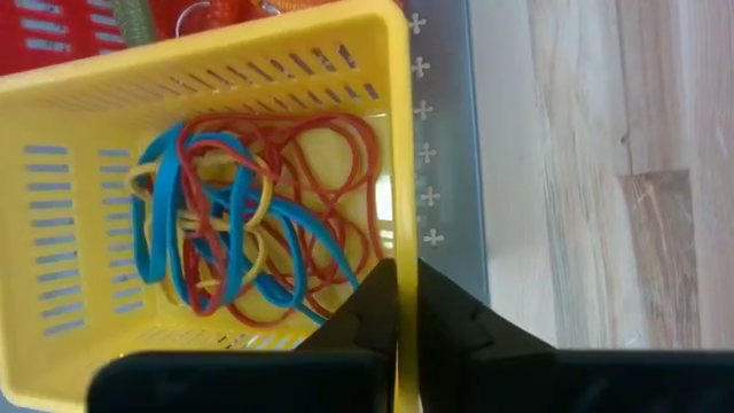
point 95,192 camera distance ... 0.156 meters
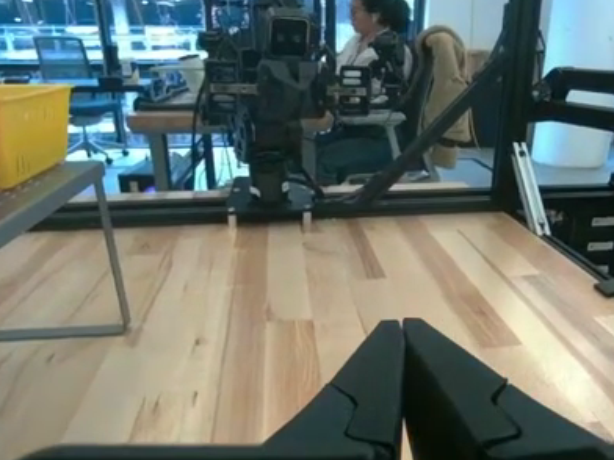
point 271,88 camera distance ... 0.555 meters
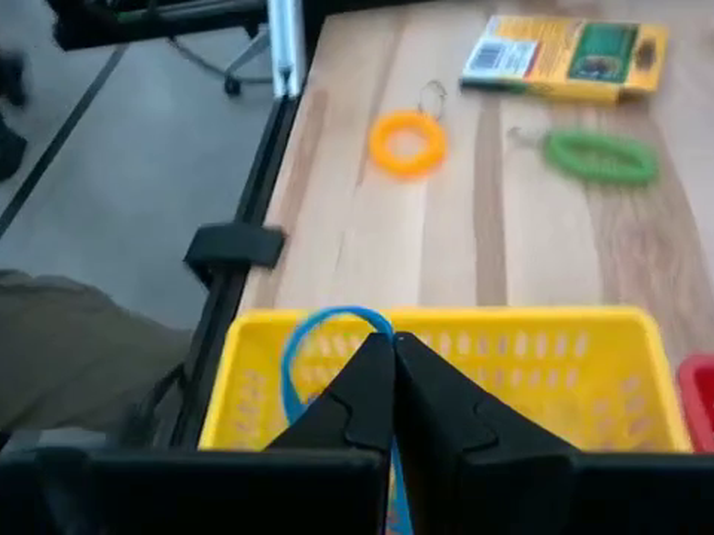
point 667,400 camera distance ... 0.146 meters
